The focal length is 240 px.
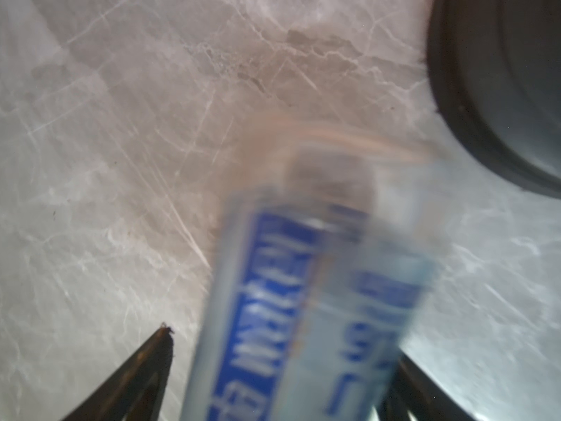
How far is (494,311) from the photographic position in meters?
0.099

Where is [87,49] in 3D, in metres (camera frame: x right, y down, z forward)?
(-0.109, -0.085, 0.126)

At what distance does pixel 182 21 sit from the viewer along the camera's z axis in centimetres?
11.3

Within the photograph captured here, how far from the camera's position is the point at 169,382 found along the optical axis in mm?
136

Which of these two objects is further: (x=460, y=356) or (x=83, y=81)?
(x=83, y=81)

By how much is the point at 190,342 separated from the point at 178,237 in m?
0.056

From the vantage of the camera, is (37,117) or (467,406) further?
(37,117)

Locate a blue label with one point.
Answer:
(304, 291)

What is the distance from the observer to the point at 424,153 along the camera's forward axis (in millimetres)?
98

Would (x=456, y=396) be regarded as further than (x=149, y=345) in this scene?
Yes

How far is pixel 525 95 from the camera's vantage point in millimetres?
78

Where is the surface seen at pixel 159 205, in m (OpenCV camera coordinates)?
(-0.066, -0.003, 0.126)

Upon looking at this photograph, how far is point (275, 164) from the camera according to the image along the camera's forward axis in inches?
4.35

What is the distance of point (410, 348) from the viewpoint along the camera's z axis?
0.351 feet

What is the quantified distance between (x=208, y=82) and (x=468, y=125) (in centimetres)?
11.1

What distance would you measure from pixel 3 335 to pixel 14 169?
0.115 meters

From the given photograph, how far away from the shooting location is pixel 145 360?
0.230ft

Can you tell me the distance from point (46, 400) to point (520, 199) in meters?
0.294
